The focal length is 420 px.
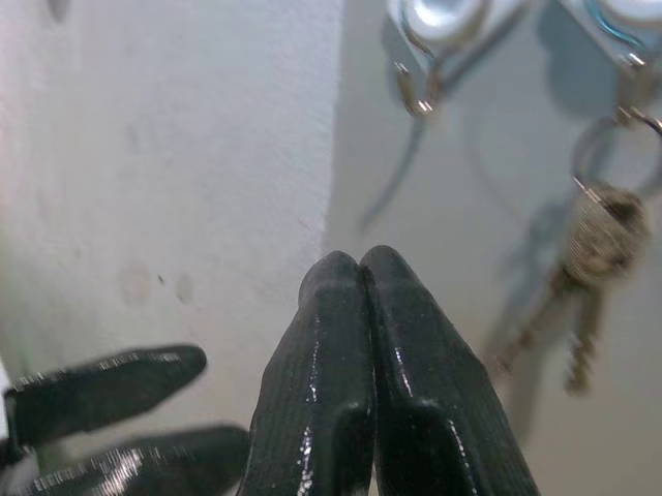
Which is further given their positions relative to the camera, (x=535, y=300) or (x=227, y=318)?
(x=227, y=318)

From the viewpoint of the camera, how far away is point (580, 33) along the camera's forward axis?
0.103 m

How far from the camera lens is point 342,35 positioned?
6.29 inches

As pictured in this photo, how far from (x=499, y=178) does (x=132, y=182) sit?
0.295m

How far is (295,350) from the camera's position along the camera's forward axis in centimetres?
6.4

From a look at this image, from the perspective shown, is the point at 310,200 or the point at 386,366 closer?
the point at 386,366

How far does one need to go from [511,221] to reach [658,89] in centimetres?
4.5

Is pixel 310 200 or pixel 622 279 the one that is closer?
pixel 622 279

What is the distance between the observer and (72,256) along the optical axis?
0.491 metres

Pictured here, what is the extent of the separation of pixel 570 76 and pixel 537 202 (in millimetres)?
33

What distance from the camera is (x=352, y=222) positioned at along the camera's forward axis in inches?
6.73

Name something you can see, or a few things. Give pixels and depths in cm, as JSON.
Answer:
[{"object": "hook", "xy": [421, 104], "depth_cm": 13.8}]

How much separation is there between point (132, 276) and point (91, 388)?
20.6 centimetres

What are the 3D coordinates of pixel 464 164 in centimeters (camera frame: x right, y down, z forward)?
(4.2, -2.5, 13.1)

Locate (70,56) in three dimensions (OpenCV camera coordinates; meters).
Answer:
(-0.246, -0.179, 0.398)

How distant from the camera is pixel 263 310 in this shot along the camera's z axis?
0.751 ft

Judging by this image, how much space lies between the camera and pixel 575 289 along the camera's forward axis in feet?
0.354

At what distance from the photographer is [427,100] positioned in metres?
0.136
